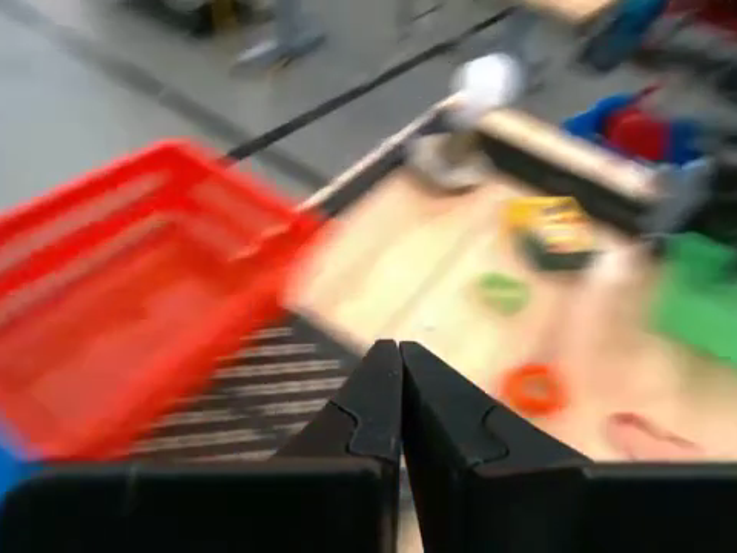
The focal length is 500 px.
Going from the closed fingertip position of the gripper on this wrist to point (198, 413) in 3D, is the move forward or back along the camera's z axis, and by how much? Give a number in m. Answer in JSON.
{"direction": "forward", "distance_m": 0.134}

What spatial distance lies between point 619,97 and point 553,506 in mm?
2455

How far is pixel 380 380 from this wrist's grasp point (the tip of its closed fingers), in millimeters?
26

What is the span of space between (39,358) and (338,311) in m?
0.268

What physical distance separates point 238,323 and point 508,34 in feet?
7.188

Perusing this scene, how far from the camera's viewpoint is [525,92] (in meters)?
2.944

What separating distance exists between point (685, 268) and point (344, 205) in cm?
37.9

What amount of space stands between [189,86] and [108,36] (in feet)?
2.121

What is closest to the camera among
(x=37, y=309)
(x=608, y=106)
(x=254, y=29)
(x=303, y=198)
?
(x=37, y=309)

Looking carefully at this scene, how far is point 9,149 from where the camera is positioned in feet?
5.896

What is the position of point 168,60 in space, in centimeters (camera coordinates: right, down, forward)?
(-100.7, -108.2, 246.2)

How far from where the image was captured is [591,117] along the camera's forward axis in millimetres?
2123

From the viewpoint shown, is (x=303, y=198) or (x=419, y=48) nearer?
(x=303, y=198)

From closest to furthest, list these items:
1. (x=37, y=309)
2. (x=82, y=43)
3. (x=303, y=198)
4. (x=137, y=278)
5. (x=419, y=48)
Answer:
(x=37, y=309) → (x=137, y=278) → (x=303, y=198) → (x=82, y=43) → (x=419, y=48)

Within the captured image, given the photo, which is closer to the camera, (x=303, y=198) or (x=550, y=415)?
(x=550, y=415)

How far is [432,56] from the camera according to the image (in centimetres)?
306.0

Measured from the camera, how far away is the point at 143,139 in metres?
1.987

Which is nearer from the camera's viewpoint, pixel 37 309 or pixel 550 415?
pixel 37 309

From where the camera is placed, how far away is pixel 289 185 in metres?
1.937

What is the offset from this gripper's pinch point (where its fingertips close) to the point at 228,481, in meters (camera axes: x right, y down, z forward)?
(-0.017, -0.006, -0.075)

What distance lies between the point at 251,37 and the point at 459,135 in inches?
102.97

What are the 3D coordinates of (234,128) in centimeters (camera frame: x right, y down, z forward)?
(-58.6, -64.3, 214.6)

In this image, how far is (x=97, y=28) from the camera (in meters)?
2.572

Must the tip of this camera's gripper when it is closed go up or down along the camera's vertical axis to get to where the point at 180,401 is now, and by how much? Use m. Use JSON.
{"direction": "down", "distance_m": 0.039}

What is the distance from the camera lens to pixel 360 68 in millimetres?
2771

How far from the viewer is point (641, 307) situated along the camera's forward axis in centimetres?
54.4

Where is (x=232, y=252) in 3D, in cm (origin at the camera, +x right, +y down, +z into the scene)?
(-7.8, -1.3, 28.1)
